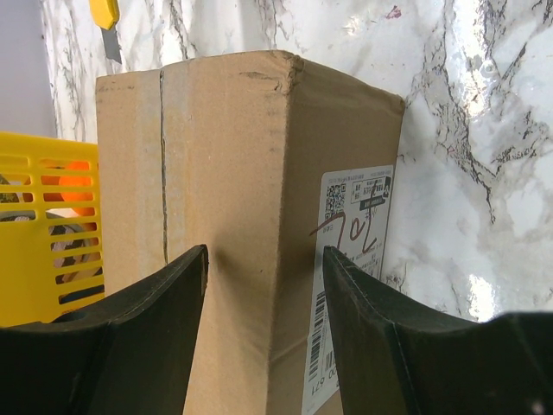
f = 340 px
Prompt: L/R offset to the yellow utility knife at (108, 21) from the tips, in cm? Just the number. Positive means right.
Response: -8.9

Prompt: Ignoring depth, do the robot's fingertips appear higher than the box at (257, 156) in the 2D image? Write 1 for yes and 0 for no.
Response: 0

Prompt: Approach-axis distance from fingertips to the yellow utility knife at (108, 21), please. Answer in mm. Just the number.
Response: 121

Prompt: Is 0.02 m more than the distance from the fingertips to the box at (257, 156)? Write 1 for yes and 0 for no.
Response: 0

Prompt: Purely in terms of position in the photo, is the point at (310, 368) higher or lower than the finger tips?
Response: lower

